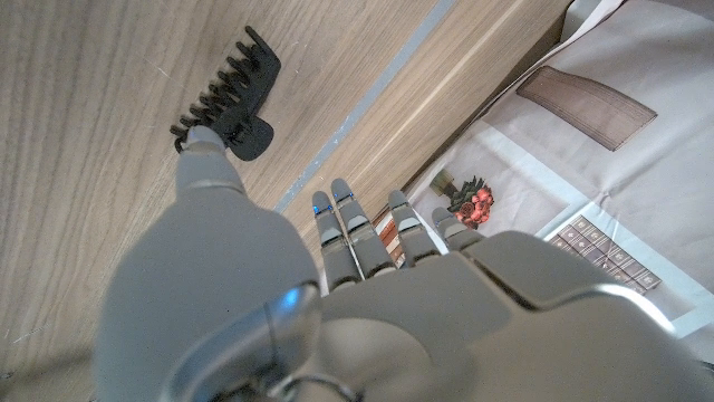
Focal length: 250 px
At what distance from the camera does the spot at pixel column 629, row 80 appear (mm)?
320 mm
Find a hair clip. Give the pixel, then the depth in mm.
column 230, row 105, 184 mm
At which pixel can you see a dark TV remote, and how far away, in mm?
I don't see a dark TV remote.
